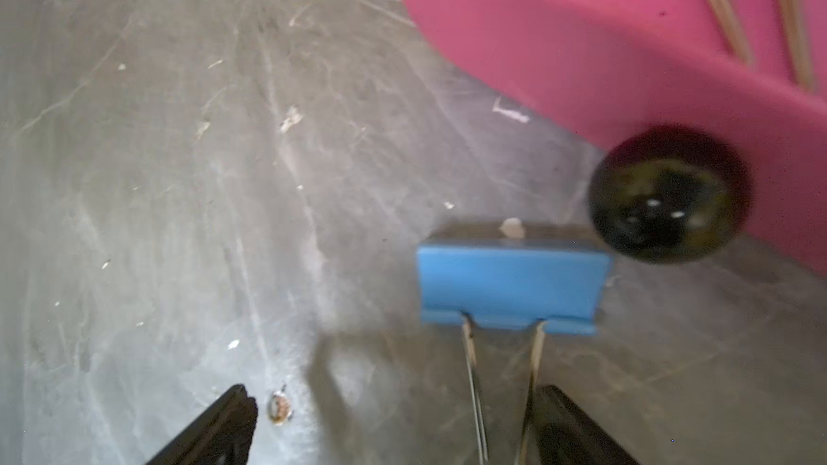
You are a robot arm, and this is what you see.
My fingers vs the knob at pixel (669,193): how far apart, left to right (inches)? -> Right by 2.4 in
